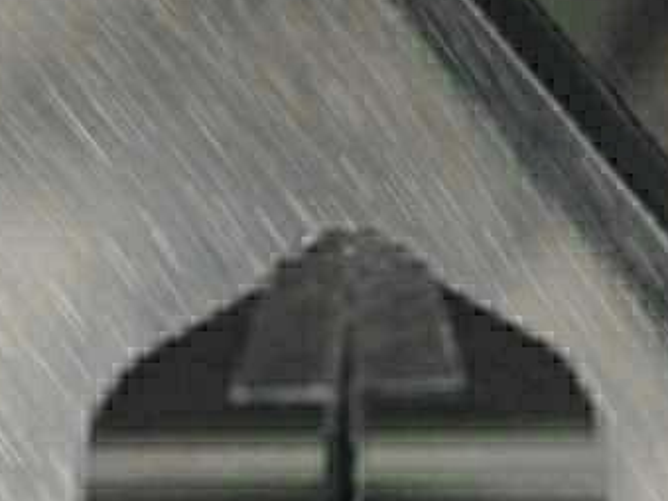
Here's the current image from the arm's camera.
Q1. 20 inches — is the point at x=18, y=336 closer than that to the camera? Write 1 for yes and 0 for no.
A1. 0

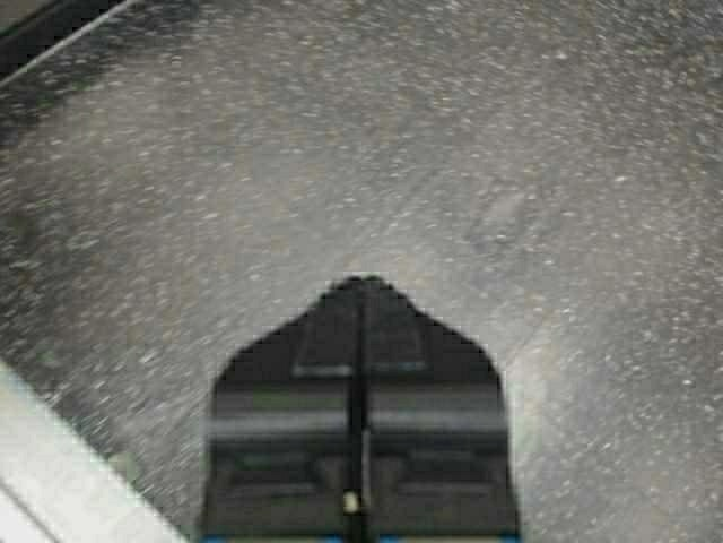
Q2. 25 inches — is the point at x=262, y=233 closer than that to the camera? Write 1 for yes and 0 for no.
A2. 0

